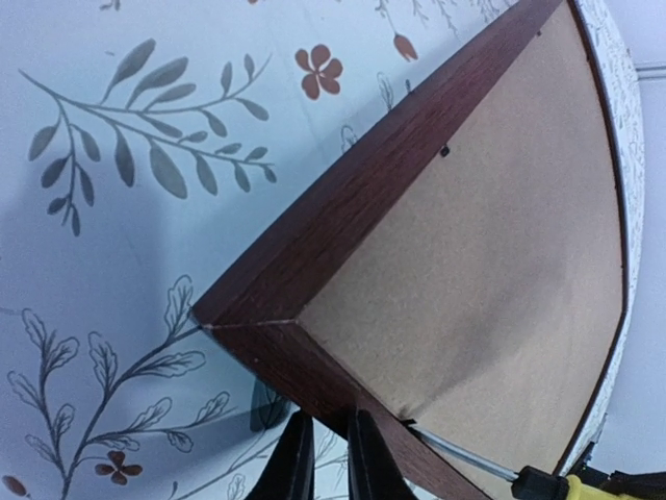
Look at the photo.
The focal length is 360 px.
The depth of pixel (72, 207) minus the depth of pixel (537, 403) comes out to -5.4 inches.
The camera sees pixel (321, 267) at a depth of 3.3 inches.
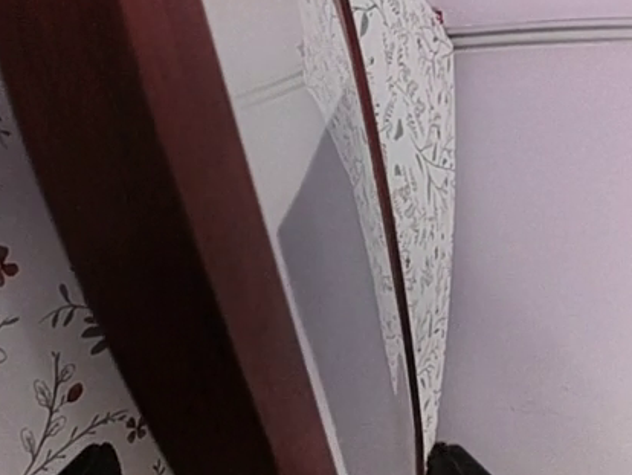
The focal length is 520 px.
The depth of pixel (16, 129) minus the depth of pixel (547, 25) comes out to -21.9 inches.
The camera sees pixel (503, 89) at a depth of 29.8 inches.
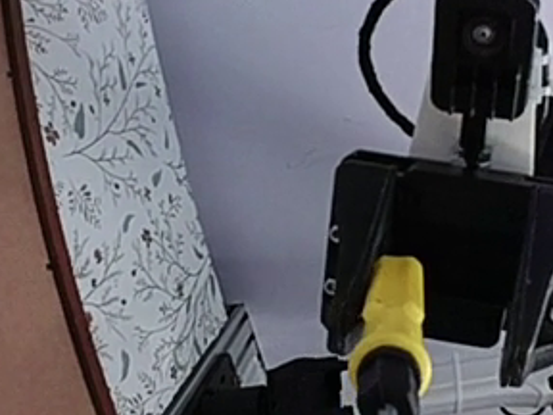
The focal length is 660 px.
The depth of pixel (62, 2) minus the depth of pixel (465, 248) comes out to 11.3 inches.
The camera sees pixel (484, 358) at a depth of 22.8 inches.
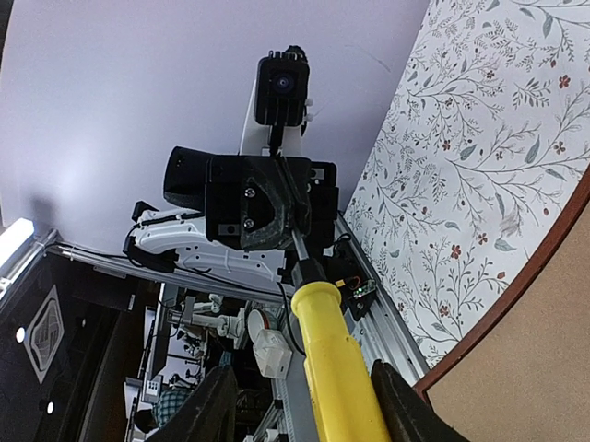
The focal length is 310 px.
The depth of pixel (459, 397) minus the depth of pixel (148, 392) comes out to -107.2 inches.
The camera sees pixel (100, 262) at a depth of 28.9 inches.
